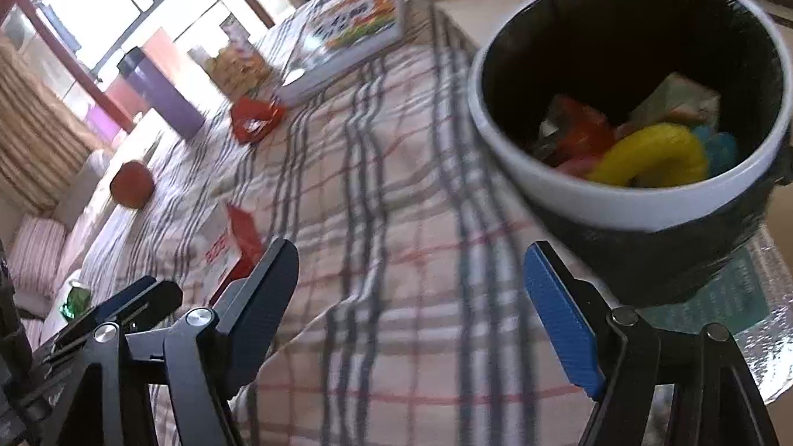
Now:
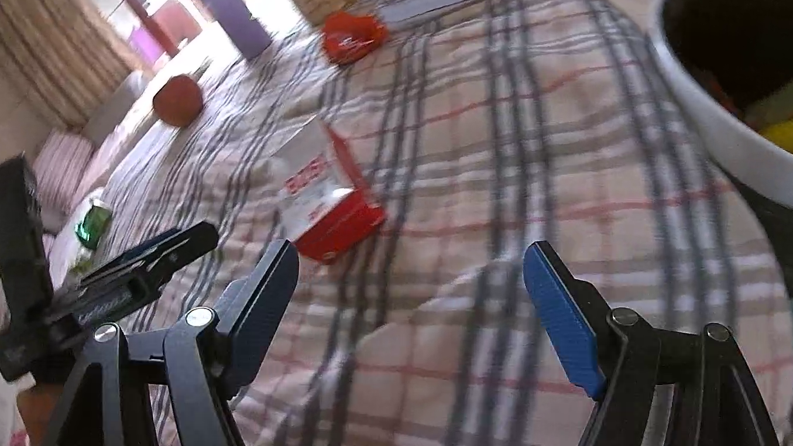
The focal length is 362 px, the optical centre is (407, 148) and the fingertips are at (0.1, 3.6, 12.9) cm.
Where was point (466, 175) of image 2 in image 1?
[329, 234]
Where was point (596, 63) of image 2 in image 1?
[420, 125]
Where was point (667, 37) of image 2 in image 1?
[483, 87]
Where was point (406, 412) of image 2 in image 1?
[294, 420]
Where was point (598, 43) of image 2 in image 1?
[429, 102]
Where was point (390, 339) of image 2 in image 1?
[275, 365]
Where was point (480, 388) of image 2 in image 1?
[336, 398]
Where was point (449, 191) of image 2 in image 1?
[317, 248]
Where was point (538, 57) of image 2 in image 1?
[379, 126]
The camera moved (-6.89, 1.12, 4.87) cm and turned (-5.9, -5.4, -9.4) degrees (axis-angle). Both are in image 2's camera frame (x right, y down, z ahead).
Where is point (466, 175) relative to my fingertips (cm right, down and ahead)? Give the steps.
In image 1: (329, 234)
Lens distortion: small
With the camera's turn undone = (329, 234) rotated by (5.9, 5.4, 9.4) degrees = (355, 184)
Parallax in x = 355 − 466 = -111 px
Pixels from centre = 355 − 407 = -52 px
Depth = (focal length × move right − pixels from centre × move ahead) ÷ parallax = (362 × (-6.89) − (-52) × 4.87) ÷ (-111) = (-2494.18 − (-253.24)) ÷ (-111) = -2240.94 ÷ (-111) = 20.2 cm
Right of the camera = (x − centre x) × depth ÷ focal length = (466 − 407) × 20.2 ÷ 362 = 3.3 cm
Down from the camera = (y − centre y) × depth ÷ focal length = (175 − 148) × 20.2 ÷ 362 = 1.5 cm
Offset = (right, down, depth) − fingertips = (3.3, 1.5, 20.2) − (0.1, 3.6, 12.9) = (3.2, -2.1, 7.3) cm
Is that point where the fingertips would close? no
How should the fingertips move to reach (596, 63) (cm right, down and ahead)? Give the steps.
In image 1: (420, 125)
Lens distortion: too large to triangulate
Estimated depth ≈ 17.2 cm
Right of the camera ≈ 10.2 cm
Down from the camera ≈ -4.6 cm
Offset = (right, down, depth) − fingertips = (10.2, -4.6, 17.2) − (0.1, 3.6, 12.9) = (10.1, -8.2, 4.3) cm
Is that point where the fingertips would close? no
